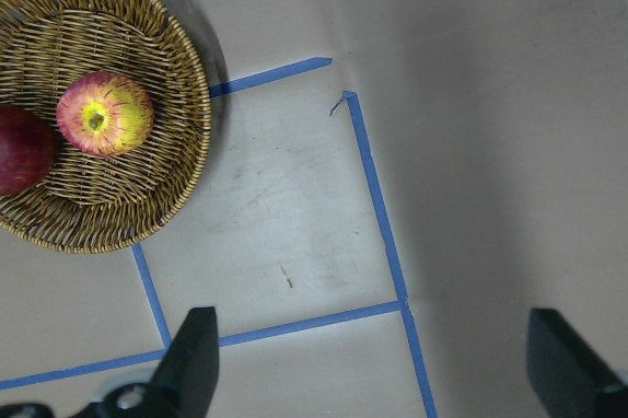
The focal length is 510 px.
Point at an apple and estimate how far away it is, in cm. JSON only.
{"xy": [104, 111], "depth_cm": 38.6}
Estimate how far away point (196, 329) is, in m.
0.126
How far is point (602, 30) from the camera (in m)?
0.392
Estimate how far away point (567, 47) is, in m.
0.397
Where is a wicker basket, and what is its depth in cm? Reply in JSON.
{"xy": [53, 21], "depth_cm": 42.1}
